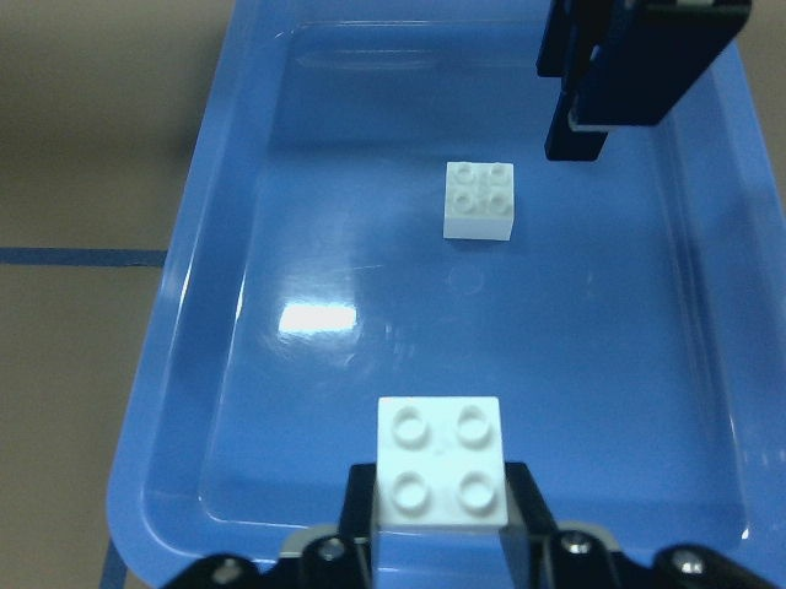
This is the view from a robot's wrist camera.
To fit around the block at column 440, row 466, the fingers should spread 3.2 centimeters.
